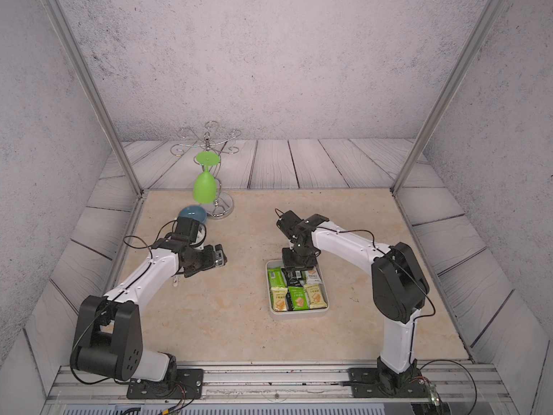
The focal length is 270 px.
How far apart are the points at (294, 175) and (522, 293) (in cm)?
81.2
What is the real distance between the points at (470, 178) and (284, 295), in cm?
69.0
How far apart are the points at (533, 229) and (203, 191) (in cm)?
89.1
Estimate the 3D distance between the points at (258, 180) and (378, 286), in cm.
80.1
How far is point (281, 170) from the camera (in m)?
1.20
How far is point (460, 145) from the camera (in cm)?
88.5
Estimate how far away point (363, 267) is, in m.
0.56
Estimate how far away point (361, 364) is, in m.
0.81
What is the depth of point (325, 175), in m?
1.22
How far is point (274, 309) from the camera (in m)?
0.85
